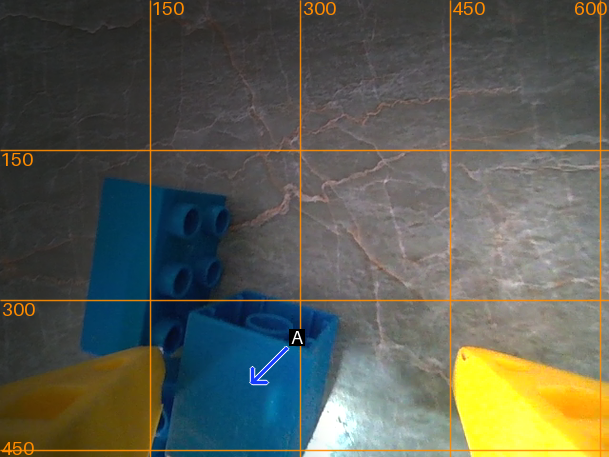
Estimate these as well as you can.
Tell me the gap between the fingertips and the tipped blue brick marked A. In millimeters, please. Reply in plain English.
Around 16 mm, I'd say.
